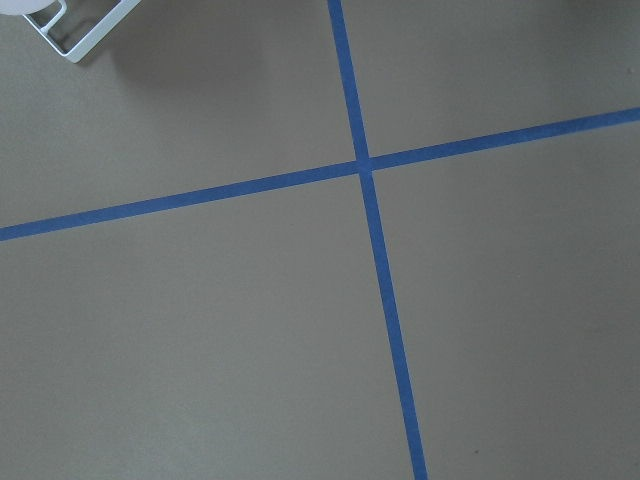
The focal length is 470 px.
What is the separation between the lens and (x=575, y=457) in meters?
0.35

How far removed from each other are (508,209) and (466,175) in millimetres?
40

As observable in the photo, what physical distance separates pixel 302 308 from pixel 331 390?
0.221 ft

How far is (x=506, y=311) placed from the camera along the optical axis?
0.35m

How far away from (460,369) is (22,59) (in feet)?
1.36

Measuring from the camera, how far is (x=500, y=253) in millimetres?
349

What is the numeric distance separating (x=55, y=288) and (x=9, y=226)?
61mm

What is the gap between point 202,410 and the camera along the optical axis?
36.4 centimetres

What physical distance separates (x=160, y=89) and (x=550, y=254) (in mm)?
321

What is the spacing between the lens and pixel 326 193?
0.35m

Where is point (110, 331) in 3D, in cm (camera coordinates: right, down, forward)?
(-16.4, 7.0, 36.4)

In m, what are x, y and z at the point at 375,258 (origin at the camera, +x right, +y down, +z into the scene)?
(0.042, 0.012, 0.354)

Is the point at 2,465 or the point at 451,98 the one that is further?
the point at 2,465

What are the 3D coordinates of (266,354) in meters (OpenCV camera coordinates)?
(-0.042, 0.086, 0.360)

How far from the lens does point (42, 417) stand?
0.37 meters

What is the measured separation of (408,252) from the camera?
1.157 feet

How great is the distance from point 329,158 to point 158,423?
0.808ft

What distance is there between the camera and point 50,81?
0.36 m

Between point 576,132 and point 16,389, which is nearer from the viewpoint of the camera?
point 576,132

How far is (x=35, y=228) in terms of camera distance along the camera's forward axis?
1.195 ft
